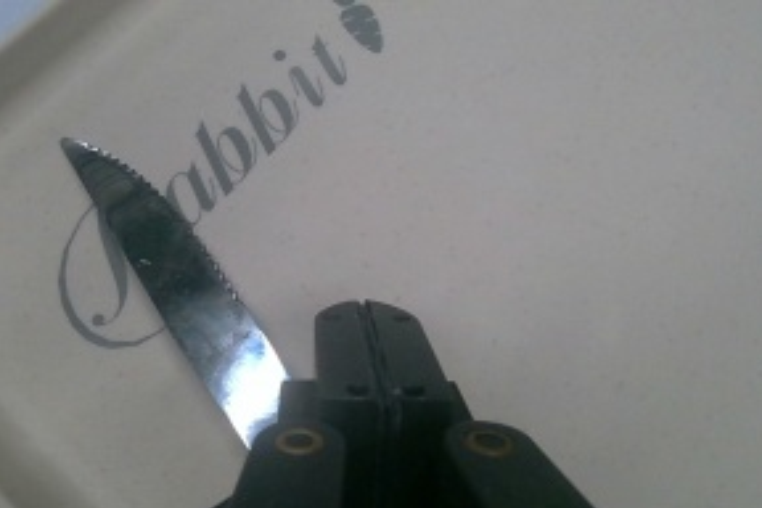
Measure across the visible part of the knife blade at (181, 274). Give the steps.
Physical span ≈ 1.5 cm
Endpoints: (151, 295), (211, 256)
Span in pixels = sqrt((211 - 151)^2 + (295 - 256)^2) = 72 px
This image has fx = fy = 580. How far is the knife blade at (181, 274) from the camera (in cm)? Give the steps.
Distance from the camera = focal length * physical span / span in pixels = 580 * 1.5 / 72 = 12.1 cm
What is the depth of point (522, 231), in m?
0.124
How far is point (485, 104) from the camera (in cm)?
13.2
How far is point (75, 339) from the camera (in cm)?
11.8
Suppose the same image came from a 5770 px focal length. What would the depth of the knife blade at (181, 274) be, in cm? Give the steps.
Distance from the camera = focal length * physical span / span in pixels = 5770 * 1.5 / 72 = 120.2 cm
